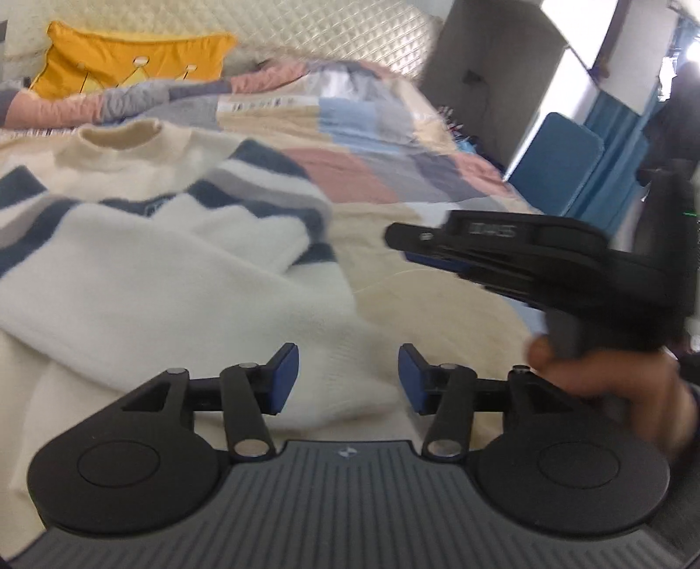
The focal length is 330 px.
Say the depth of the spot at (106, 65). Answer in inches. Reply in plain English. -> Depth: 21.4 in.
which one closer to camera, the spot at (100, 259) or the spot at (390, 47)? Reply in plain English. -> Closer: the spot at (100, 259)
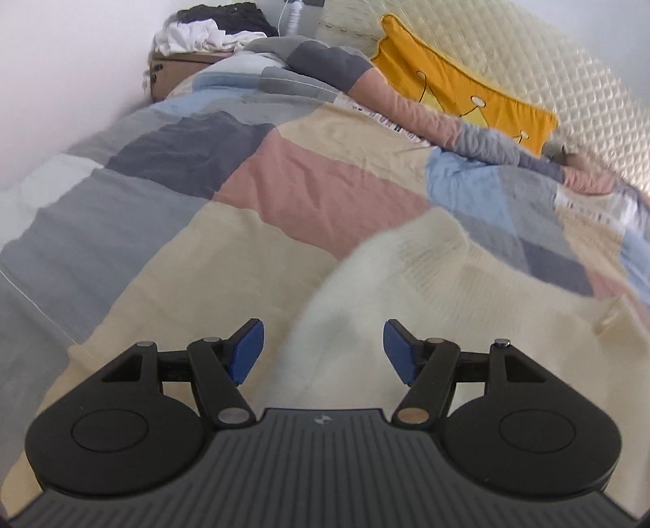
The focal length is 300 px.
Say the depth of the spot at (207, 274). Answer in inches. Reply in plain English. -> Depth: 8.8 in.
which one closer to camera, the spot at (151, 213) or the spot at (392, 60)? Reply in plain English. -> Closer: the spot at (151, 213)
